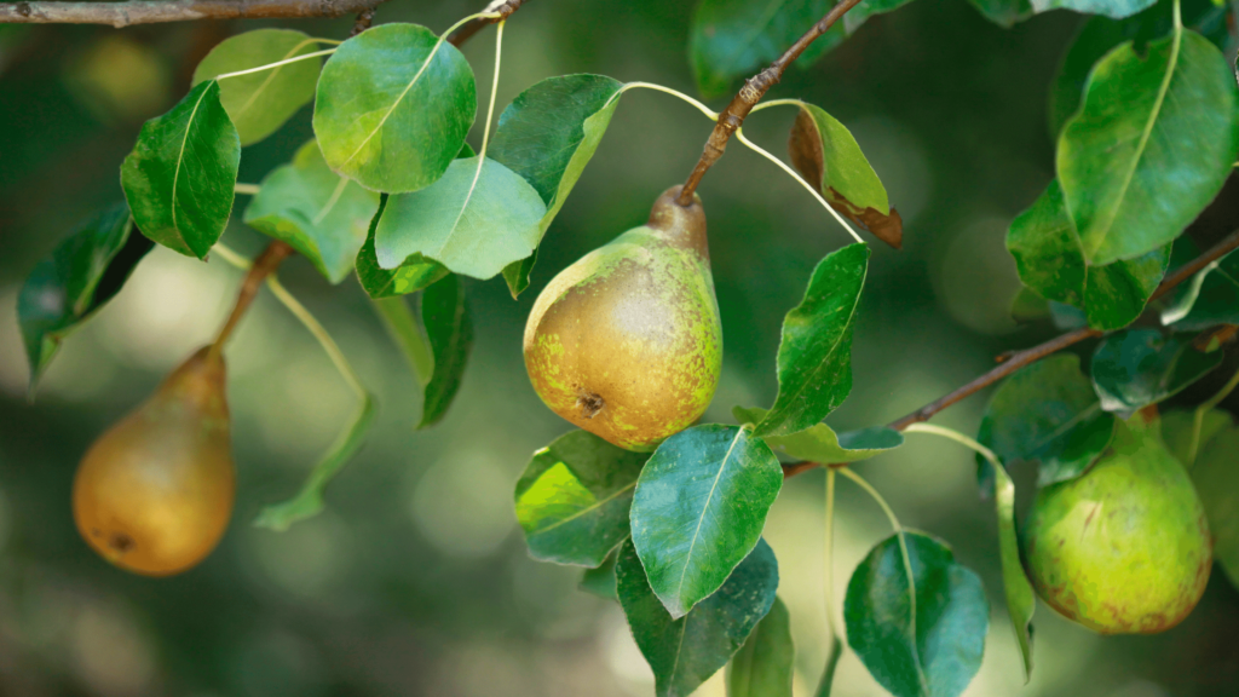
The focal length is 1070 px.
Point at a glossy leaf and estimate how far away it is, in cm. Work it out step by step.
Position in the image: (819, 344)
Edges: (787, 433), (852, 245)
Apparent span = √((852 - 787)² + (433 - 245)²) = 199 px
True span ≈ 6.0 cm
Distance = focal length × true span / apparent span = 1070 × 6.0 / 199 = 32.3 cm
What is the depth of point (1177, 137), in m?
0.307
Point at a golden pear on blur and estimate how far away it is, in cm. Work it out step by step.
Position in the image: (630, 333)
Edges: (591, 432), (678, 186)
Apparent span = √((678 - 591)² + (432 - 186)²) = 261 px
True span ≈ 8.4 cm
Distance = focal length × true span / apparent span = 1070 × 8.4 / 261 = 34.4 cm
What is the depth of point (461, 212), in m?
0.331
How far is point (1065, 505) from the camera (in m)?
0.431
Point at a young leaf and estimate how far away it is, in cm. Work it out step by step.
Position in the image: (552, 144)
Edges: (512, 295), (578, 75)
Apparent span = √((578 - 512)² + (295 - 75)²) = 230 px
True span ≈ 7.7 cm
Distance = focal length × true span / apparent span = 1070 × 7.7 / 230 = 35.8 cm
